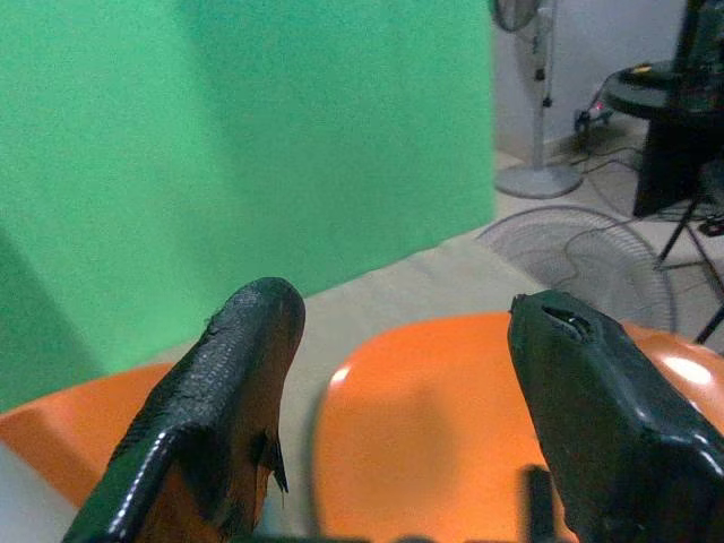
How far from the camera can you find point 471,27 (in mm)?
353

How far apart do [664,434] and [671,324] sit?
0.905 metres

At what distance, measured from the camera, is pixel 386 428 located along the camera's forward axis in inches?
10.69

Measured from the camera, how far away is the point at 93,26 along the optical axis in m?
0.264

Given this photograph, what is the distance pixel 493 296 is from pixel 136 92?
0.936 ft

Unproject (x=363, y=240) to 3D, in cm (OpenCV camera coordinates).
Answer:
(0.0, -2.8, 40.2)

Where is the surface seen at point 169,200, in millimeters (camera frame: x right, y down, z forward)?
(-134, -50, 323)

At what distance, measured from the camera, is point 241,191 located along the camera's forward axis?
34.1cm

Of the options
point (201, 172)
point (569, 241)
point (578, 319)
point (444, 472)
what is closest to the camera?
point (578, 319)

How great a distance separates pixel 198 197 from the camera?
0.330 meters

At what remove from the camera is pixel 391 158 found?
37.8 centimetres

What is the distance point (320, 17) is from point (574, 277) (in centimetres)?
73.0

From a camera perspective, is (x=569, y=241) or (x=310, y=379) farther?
(x=569, y=241)

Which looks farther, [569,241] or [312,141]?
[569,241]

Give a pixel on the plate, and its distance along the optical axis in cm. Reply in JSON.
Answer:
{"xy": [441, 420], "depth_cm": 27.3}

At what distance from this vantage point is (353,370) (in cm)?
30.4

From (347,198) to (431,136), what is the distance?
0.086 metres

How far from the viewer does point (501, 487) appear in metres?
0.236
